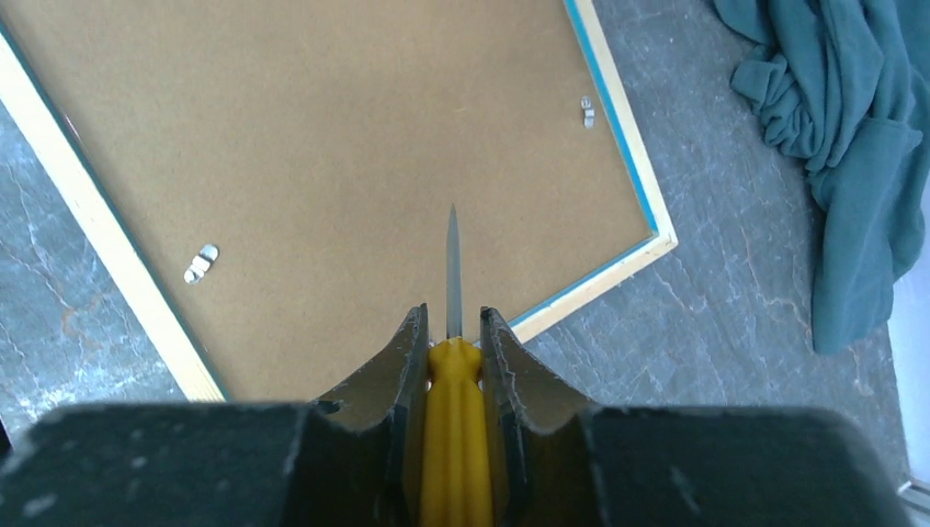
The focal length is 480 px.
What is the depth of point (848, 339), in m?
0.455
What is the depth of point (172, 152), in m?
0.250
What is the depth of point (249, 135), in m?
0.262
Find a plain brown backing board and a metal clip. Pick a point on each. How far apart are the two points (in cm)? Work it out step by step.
Plain brown backing board: at (292, 125), depth ≈ 26.9 cm
Metal clip: at (202, 262), depth ≈ 25.3 cm
Difference in the image plane ≈ 8.9 cm
Depth difference = 26.9 - 25.3 = 1.6 cm
Straight-line distance = sqrt(difference in the image plane^2 + depth difference^2) = sqrt(8.9^2 + 1.6^2) = 9.0 cm
